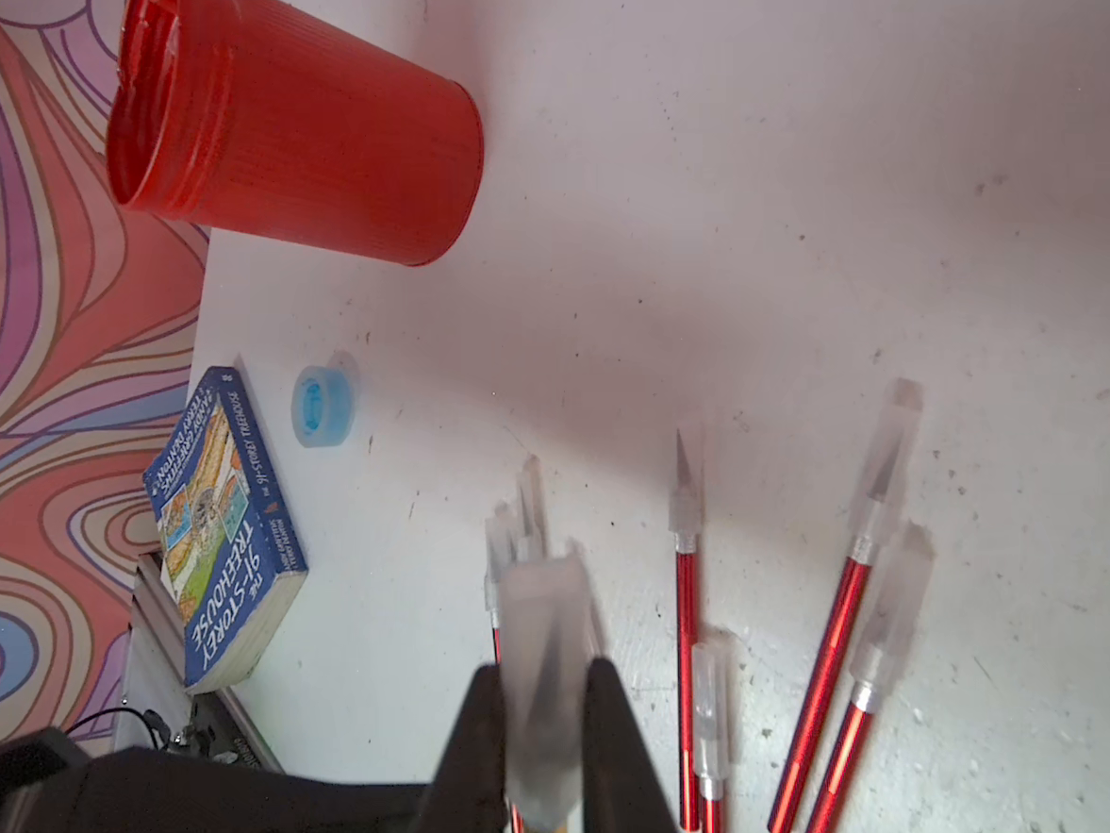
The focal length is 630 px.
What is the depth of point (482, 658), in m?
0.323
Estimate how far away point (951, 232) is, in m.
0.199
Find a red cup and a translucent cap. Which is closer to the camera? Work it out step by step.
Red cup: pixel (289, 134), depth ≈ 27.4 cm
Translucent cap: pixel (880, 508), depth ≈ 20.6 cm
Compare the depths: 20.6 < 27.4
Closer: translucent cap
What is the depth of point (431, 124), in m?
0.325
